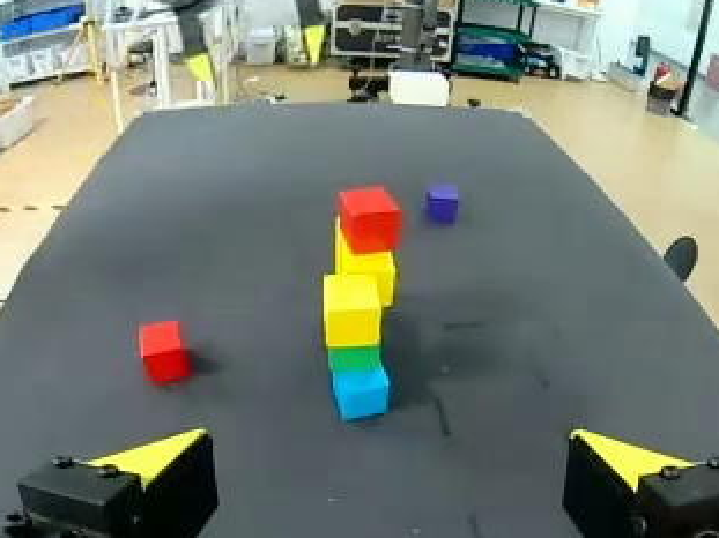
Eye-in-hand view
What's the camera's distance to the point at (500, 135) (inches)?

Approximately 28.4 inches.

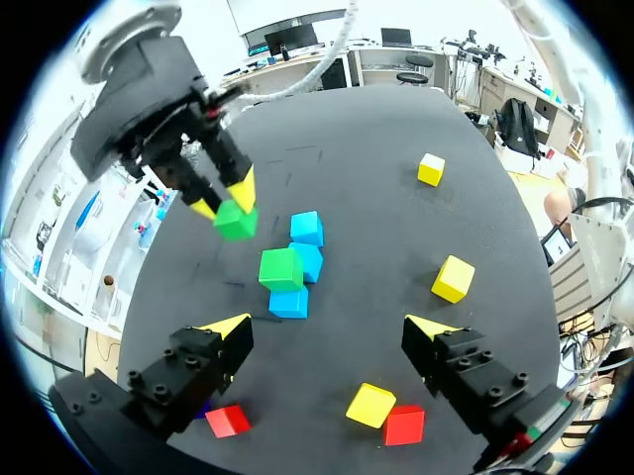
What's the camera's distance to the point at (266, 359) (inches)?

Approximately 7.2 inches.

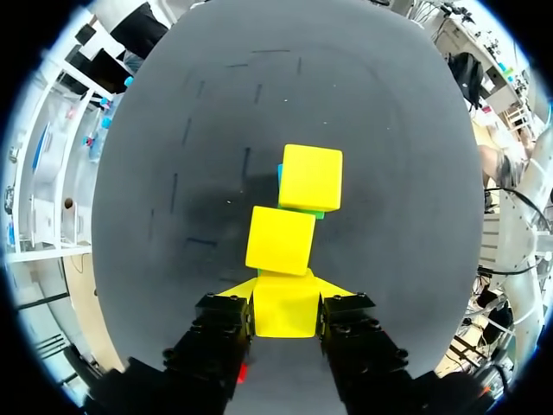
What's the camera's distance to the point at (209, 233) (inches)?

Approximately 7.0 inches.

